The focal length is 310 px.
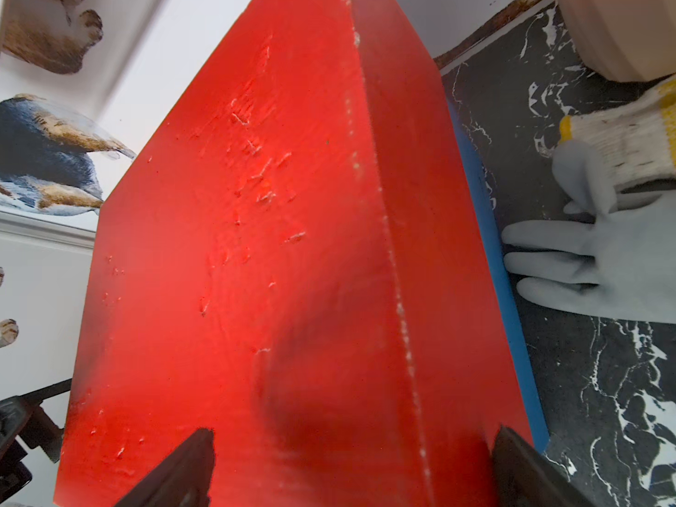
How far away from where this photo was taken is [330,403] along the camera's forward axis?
0.294 feet

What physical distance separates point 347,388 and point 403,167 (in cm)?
7.0

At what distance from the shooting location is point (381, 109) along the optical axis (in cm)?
11.0

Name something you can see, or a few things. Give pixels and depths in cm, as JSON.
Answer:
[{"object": "grey rubber glove", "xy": [667, 268], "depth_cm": 18.9}]

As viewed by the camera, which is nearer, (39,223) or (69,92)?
(69,92)

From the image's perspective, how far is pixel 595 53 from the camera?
0.748 feet

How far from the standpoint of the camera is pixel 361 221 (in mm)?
96

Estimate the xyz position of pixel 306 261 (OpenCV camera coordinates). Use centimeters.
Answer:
(-1.1, 0.3, 10.9)

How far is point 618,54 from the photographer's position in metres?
0.216

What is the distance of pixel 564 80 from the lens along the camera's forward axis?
27.9cm

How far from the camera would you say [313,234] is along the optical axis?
10.9cm

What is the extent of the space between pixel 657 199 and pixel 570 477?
19.6cm

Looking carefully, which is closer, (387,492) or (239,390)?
(387,492)

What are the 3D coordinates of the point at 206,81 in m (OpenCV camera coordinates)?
(-0.082, -0.100, 0.204)

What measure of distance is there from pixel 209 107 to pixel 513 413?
0.215 meters

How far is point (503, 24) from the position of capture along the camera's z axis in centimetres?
33.4

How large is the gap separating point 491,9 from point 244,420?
434mm

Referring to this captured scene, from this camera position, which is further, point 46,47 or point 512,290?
point 46,47
